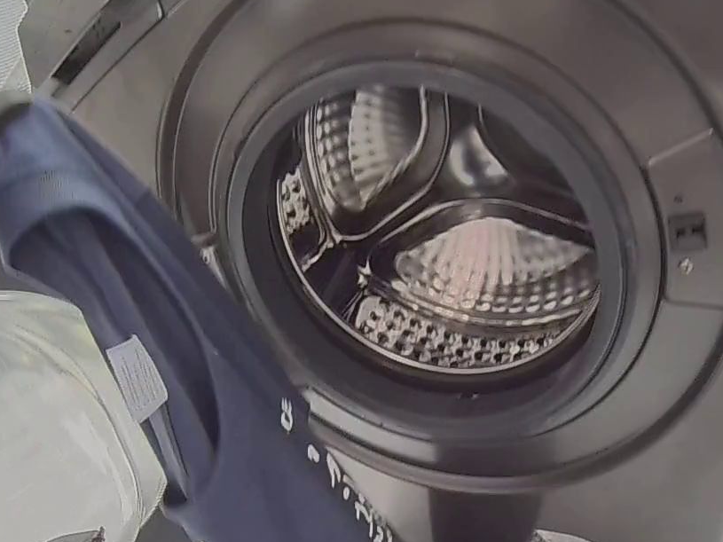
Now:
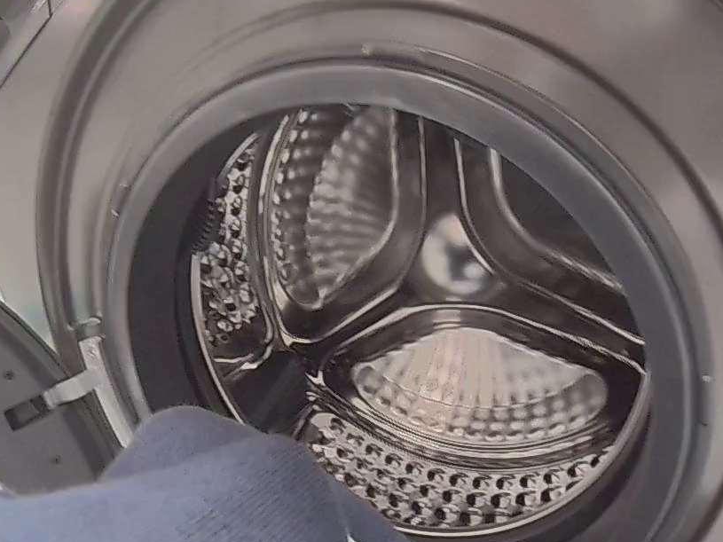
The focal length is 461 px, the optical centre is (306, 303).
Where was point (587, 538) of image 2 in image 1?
[574, 360]
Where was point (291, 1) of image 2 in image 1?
[359, 16]
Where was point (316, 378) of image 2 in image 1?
[364, 268]
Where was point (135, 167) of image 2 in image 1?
[247, 124]
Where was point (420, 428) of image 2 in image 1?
[453, 304]
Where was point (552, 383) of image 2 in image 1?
[561, 262]
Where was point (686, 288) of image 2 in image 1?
[611, 191]
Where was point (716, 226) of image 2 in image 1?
[630, 154]
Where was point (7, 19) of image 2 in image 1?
[118, 15]
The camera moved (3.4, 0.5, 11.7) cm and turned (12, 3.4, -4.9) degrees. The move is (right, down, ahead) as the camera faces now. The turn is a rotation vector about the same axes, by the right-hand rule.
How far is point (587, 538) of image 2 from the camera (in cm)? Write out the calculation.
Match in image 1: (574, 360)
Lens distortion: too large to triangulate
Depth ≈ 20.2 cm
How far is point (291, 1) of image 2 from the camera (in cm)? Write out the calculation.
Match in image 1: (359, 16)
Lens distortion: too large to triangulate
Depth ≈ 16.2 cm
